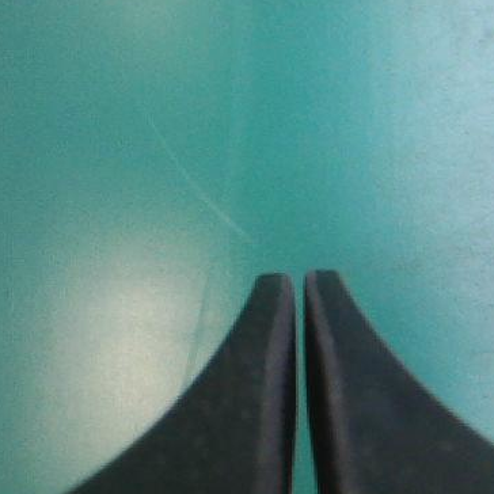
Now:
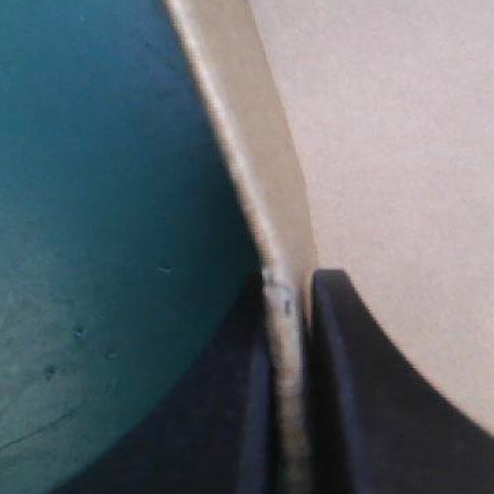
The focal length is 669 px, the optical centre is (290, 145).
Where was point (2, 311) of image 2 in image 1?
out of view
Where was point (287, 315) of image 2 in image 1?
moved
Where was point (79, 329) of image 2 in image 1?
out of view
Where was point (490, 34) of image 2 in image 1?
out of view
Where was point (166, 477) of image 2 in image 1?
on the gripper
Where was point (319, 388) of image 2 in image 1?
on the gripper
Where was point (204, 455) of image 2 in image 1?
on the gripper
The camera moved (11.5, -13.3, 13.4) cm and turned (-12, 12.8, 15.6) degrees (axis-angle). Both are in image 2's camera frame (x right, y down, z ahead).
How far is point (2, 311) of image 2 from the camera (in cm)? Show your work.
Match in image 1: out of view, so can't triangulate
Depth by eye ≈ 17.7 cm
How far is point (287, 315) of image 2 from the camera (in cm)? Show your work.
Match in image 1: it moved, so can't triangulate
Depth by eye ≈ 9.6 cm
